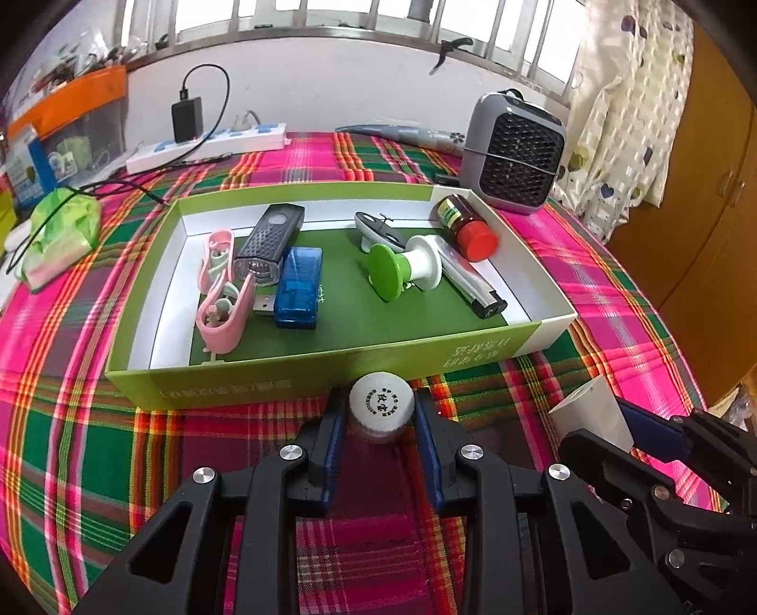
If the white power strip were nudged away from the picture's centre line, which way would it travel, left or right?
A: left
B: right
A
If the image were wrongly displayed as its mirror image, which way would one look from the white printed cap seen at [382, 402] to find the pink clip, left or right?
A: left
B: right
B
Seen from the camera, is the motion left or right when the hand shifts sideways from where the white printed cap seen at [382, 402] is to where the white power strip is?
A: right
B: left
B
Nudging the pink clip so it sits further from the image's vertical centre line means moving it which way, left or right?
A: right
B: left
B
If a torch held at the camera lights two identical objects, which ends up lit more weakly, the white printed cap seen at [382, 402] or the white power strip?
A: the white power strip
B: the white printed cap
A
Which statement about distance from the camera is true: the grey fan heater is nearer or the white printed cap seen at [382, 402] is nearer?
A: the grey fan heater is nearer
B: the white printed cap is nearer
B
